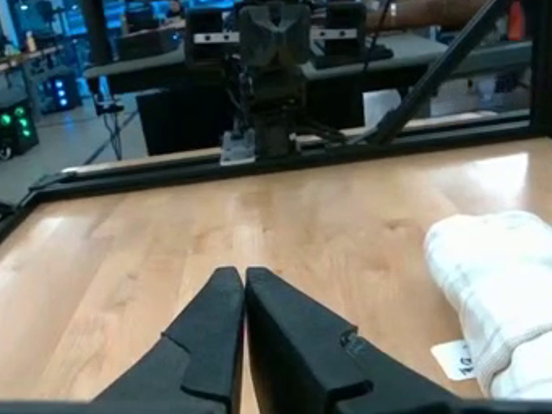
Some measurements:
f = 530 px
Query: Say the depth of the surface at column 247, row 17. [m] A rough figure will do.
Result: About 0.54 meters
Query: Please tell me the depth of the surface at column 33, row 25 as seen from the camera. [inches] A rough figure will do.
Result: About 190 inches
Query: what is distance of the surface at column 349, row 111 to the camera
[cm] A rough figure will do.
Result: About 123 centimeters
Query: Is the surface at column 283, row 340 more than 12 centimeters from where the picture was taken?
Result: Nope
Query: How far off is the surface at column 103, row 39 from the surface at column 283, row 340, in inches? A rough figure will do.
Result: About 48 inches
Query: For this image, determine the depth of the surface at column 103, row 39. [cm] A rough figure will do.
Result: About 117 centimeters
